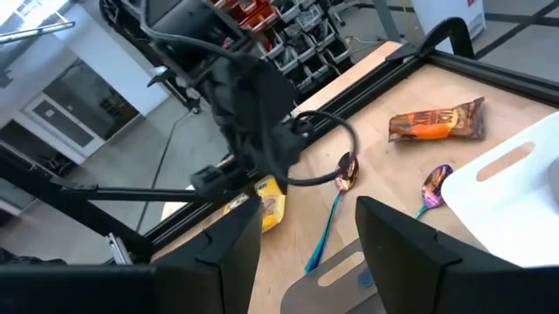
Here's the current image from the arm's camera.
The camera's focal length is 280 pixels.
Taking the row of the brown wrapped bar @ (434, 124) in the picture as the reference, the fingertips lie below it.
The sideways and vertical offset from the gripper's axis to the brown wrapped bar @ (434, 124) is 20.5 cm right and 3.7 cm down.
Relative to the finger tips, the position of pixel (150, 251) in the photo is lower.
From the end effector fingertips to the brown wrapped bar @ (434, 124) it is 35.8 cm.
